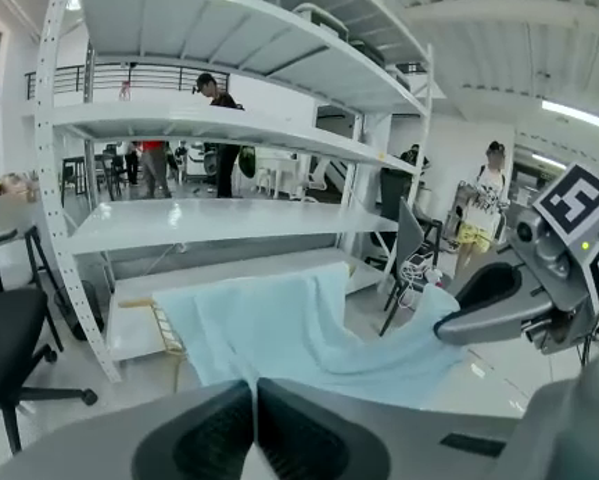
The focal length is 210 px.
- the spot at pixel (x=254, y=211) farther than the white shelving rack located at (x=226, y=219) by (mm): 217
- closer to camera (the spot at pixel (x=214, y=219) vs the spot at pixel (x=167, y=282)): spot at pixel (x=214, y=219)
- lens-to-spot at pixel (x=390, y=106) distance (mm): 1388
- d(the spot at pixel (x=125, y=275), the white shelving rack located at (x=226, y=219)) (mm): 804
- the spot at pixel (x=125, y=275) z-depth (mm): 963
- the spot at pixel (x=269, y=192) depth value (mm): 4426
